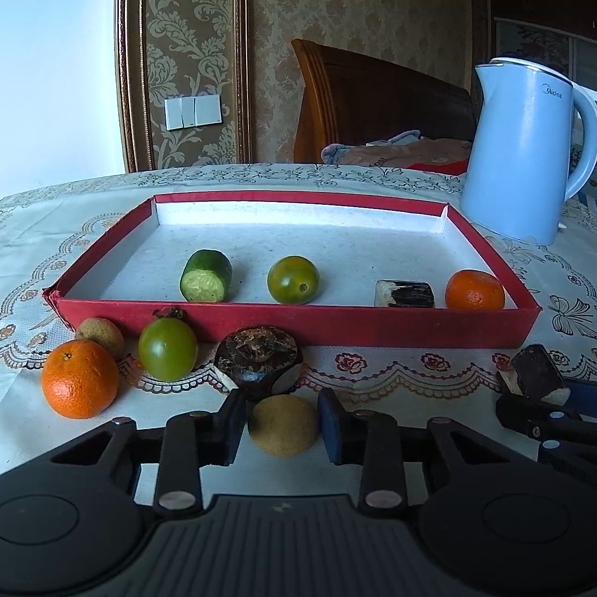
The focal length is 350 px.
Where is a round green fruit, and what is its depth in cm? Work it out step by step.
Pixel: (168, 348)
Endpoints: (168, 317), (168, 381)
Size in pixels = 381 − 317 = 64 px
Actual size ≈ 3.4 cm
Distance from the camera = focal length × actual size ÷ size in pixels = 350 × 3.4 ÷ 64 = 18.6 cm
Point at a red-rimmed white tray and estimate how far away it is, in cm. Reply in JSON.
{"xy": [359, 240], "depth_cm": 32.1}
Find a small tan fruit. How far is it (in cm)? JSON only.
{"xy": [101, 331], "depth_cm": 18.4}
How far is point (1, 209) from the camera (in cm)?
48.4
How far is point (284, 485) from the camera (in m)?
0.14
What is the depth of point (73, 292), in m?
0.22
